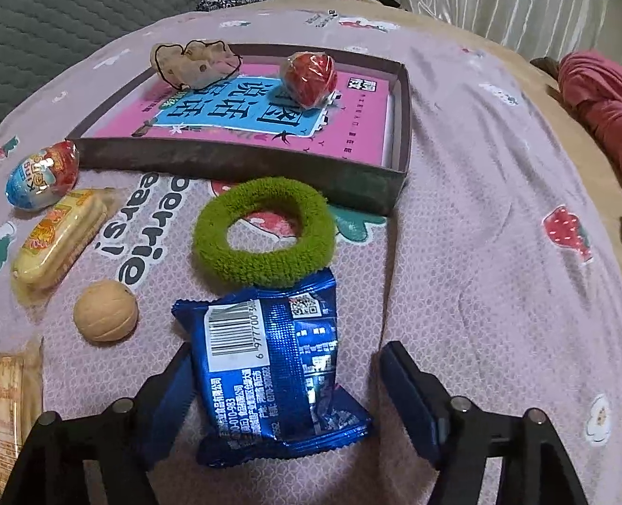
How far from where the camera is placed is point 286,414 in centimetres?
8.6

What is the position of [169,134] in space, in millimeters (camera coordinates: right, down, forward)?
(-125, -109, 223)

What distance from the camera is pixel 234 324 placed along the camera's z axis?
0.100 m

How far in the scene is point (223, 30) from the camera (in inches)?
16.75

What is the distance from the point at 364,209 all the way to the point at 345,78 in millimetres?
209

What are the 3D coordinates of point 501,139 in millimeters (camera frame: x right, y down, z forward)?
(210, -127, 251)

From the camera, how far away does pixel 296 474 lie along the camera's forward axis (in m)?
0.088

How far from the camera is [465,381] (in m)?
0.110

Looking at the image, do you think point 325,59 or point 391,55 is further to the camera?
point 391,55

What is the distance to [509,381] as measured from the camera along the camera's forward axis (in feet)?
0.358

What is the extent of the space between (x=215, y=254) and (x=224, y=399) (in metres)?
0.065

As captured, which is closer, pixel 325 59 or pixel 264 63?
pixel 325 59

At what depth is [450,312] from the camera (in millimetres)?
131

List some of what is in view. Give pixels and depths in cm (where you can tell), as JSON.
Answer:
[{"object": "toy egg", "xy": [43, 176]}, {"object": "grey quilted headboard", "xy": [37, 11]}, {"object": "pink strawberry-print sheet", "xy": [484, 223], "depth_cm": 17.2}, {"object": "red wrapped ball", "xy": [310, 78], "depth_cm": 21.7}, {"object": "walnut", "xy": [106, 312], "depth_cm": 10.2}, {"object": "red garment", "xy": [616, 129]}]

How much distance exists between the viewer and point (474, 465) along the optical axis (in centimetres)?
4.5

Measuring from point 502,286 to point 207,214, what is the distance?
0.172 meters

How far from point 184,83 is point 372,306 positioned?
30.1cm

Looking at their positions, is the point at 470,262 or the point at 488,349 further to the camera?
the point at 470,262
